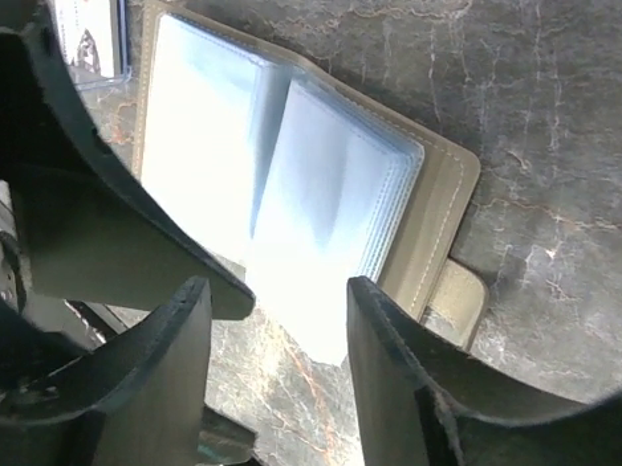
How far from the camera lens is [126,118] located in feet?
1.003

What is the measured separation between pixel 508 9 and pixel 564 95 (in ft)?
0.093

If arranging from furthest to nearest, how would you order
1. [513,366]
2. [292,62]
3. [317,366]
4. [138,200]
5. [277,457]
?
1. [277,457]
2. [317,366]
3. [292,62]
4. [513,366]
5. [138,200]

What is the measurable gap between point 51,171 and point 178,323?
0.240ft

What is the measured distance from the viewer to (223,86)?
8.80 inches

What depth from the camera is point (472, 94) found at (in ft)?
0.570

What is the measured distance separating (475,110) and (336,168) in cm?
5.1

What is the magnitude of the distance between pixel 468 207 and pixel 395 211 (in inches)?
0.92

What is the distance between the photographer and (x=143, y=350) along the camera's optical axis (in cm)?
9.3

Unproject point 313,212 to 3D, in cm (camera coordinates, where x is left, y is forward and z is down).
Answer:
(-0.1, 21.5, -0.8)

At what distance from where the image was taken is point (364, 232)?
0.662 feet

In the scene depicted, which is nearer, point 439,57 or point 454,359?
point 454,359

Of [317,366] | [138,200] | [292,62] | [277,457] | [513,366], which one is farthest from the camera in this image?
[277,457]

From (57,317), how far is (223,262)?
9.60 inches

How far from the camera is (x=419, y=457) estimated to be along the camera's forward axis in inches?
2.96

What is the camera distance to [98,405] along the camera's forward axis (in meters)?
0.069

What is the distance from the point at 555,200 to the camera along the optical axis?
16.7 centimetres

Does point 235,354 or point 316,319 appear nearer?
point 316,319

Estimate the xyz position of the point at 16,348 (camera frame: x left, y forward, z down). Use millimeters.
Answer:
(58, 110, 23)

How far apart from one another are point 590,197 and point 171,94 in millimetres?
165

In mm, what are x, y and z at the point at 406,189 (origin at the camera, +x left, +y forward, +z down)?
(-31, 190, -14)

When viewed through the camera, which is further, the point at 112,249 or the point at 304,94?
the point at 304,94

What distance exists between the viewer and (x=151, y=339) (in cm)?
9.9
